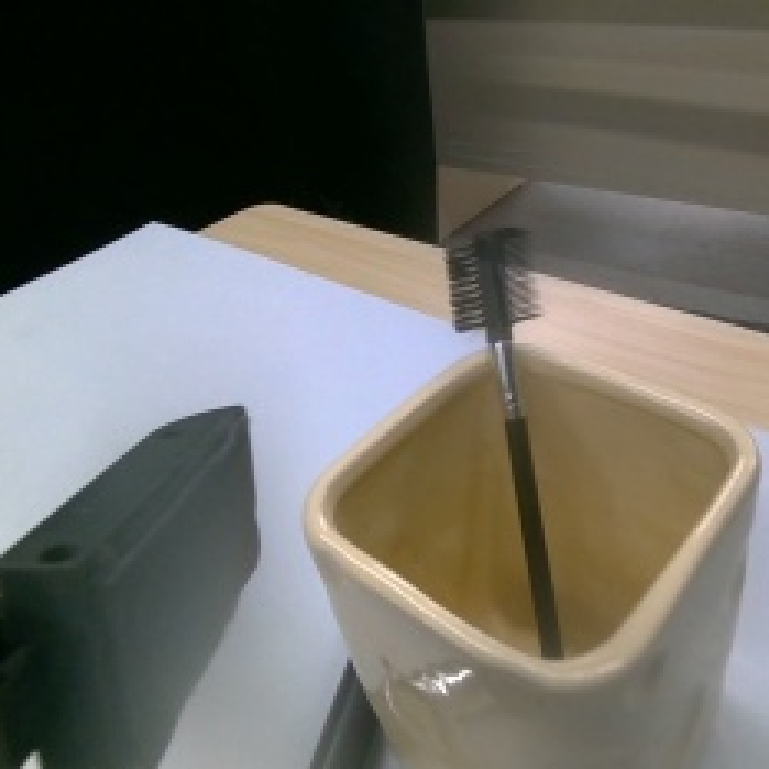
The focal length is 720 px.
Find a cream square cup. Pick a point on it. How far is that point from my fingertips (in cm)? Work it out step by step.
Where the fingertips would meet: at (547, 436), depth ≈ 11.2 cm
Cream square cup: at (503, 717), depth ≈ 13.4 cm
Ahead = object depth - fingertip depth = 13.4 - 11.2 = 2.2 cm
Right of the fingertips ≈ -0.6 cm
Down from the fingertips ≈ 5.4 cm
Distance = √(ahead² + right² + down²) = √(2.2² + (-0.6)² + 5.4²) = 5.9 cm
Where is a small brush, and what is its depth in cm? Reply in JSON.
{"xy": [490, 278], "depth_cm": 18.4}
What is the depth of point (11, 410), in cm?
38.8
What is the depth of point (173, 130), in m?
0.96
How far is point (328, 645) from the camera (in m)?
0.25
